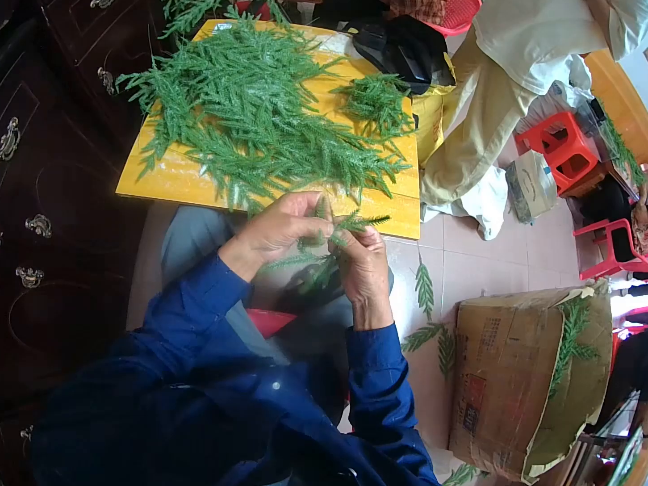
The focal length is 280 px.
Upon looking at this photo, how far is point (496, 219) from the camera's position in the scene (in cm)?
112.5

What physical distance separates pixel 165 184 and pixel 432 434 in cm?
133.3

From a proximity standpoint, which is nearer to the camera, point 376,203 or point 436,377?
point 376,203

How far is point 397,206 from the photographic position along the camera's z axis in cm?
51.4

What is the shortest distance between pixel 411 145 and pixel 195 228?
0.468 meters

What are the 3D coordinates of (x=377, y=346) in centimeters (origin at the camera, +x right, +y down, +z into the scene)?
(7.7, 14.6, 36.4)

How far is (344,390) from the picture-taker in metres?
0.459

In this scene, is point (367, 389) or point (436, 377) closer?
point (367, 389)

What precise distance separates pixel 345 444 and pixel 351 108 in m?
0.572

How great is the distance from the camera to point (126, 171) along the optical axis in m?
0.425

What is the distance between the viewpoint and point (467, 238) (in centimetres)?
114.5

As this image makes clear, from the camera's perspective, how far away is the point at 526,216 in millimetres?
1187

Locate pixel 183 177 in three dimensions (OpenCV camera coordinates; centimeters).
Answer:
(-25.3, -11.7, 44.4)

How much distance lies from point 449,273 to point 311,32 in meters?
1.024

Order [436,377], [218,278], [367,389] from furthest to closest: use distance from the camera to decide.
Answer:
[436,377]
[367,389]
[218,278]

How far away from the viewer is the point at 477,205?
41.90 inches

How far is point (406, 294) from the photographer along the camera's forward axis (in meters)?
1.022

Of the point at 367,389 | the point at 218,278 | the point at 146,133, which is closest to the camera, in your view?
the point at 218,278

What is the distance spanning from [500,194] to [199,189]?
4.154 ft

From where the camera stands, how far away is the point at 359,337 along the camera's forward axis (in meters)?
0.370

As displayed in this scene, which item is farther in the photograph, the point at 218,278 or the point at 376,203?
the point at 376,203

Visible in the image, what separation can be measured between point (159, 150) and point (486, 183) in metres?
1.227

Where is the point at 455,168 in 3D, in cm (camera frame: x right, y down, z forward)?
(48.2, -26.6, 89.6)
